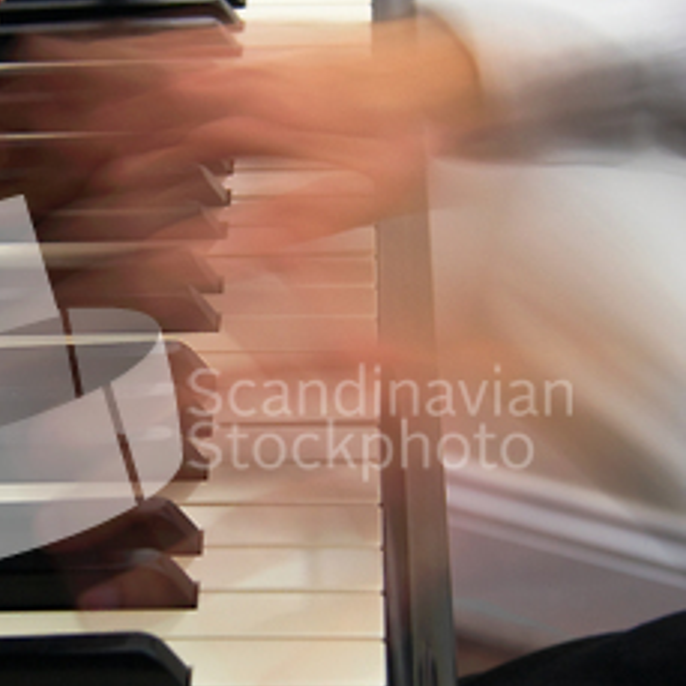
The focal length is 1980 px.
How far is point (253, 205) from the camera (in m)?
0.60
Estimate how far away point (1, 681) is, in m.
0.47
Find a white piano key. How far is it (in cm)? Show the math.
Location: (280, 663)
Edge pixels: (190, 666), (384, 663)
Apparent size = √((384 - 190)² + (666 - 663)²) = 194 px
Real size ≈ 4.8 cm
Distance from the camera = focal length × real size / apparent size = 1980 × 4.8 / 194 = 49.0 cm
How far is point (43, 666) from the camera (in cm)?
47.4
